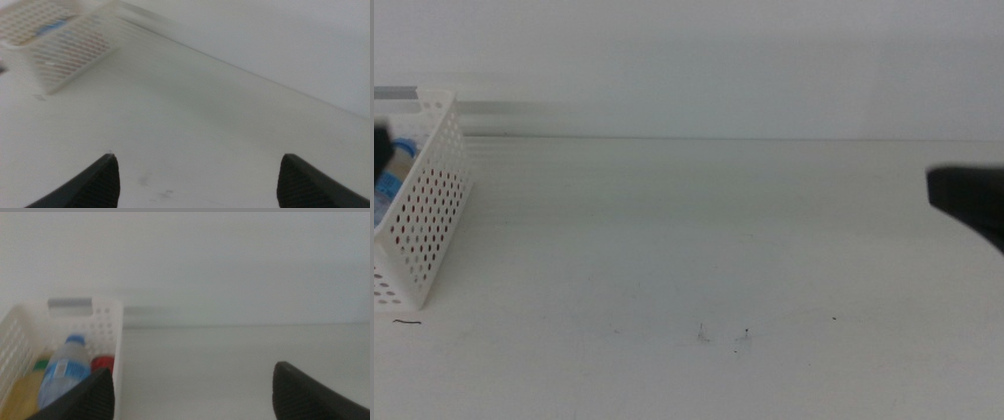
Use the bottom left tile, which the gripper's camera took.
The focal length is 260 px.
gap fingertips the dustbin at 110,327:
40 centimetres
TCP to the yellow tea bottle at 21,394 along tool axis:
26 centimetres
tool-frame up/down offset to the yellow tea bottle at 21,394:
20 centimetres down
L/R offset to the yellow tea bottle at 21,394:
27 centimetres left
